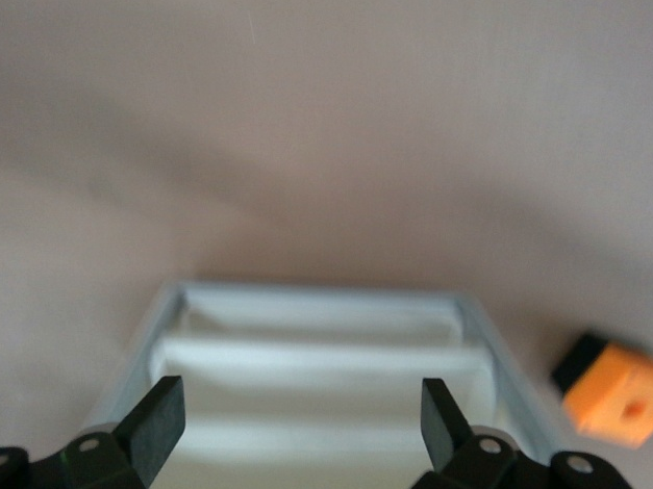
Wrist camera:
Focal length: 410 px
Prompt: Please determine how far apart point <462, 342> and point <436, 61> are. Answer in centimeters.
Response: 24 centimeters

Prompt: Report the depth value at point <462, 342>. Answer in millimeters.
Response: 366 millimeters

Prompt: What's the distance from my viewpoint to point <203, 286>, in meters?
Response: 0.38 meters

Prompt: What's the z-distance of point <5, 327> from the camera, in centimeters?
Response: 41 centimeters

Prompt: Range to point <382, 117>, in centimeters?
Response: 31 centimeters

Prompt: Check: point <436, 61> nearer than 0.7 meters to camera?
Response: yes

